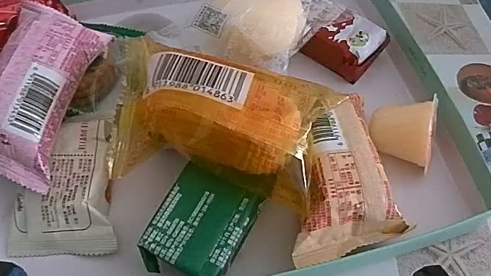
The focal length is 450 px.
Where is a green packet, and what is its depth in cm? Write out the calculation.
Pixel: (204, 217)
Endpoints: (158, 208), (237, 251)
Apparent size = sqrt((237 - 158)^2 + (251 - 208)^2) = 90 px
Actual size ≈ 4.3 cm
Depth = focal length * actual size / apparent size = 450 * 4.3 / 90 = 21.5 cm
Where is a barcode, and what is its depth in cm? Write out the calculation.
Pixel: (171, 71)
Endpoints: (150, 70), (249, 86)
Apparent size = sqrt((249 - 150)^2 + (86 - 70)^2) = 100 px
Actual size ≈ 4.6 cm
Depth = focal length * actual size / apparent size = 450 * 4.6 / 100 = 20.7 cm
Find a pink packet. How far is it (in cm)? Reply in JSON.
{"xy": [7, 130], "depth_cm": 21.1}
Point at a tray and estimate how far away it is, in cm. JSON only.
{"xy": [449, 200], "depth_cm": 23.5}
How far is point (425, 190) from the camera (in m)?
0.241
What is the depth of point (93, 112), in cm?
26.0
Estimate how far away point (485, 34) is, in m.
0.322
